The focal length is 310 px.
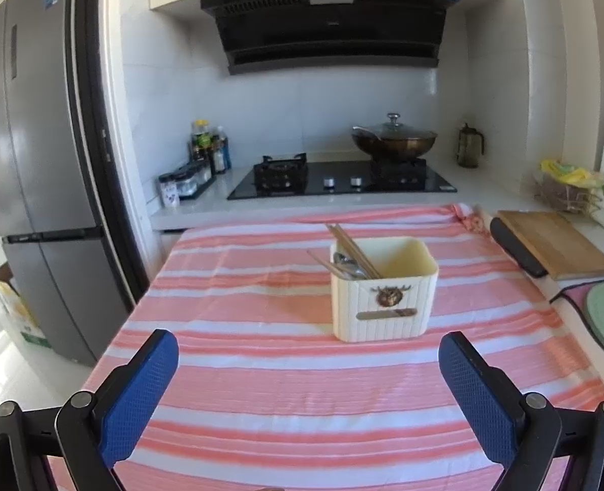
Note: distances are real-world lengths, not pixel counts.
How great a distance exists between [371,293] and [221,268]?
15.69 inches

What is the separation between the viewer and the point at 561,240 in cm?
54.2

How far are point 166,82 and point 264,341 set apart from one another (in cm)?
101.3

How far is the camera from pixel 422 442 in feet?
1.01

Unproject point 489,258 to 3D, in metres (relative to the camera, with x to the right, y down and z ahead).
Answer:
(0.442, 0.032, 0.645)

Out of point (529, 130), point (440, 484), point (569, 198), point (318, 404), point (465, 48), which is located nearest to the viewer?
point (440, 484)

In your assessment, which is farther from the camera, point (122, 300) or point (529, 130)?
point (122, 300)

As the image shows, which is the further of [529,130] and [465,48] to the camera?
[465,48]

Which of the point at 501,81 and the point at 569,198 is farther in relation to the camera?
the point at 501,81

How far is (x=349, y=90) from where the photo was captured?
1221 mm

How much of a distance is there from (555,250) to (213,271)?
78.3 centimetres

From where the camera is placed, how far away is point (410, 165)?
1032mm

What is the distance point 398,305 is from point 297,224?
0.46 metres

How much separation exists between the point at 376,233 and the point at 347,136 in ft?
2.26

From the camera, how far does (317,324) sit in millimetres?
528

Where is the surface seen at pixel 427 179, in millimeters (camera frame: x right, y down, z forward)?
(439, -230, 1017)

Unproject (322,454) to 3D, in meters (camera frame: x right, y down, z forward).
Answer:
(0.023, 0.251, 0.315)

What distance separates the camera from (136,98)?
2.627ft

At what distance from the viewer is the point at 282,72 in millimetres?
1205

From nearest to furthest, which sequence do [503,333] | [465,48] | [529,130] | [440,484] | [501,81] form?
[440,484], [503,333], [529,130], [501,81], [465,48]

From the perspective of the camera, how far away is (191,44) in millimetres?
1139

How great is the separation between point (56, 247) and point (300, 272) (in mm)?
1003

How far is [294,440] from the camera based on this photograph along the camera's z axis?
336 mm
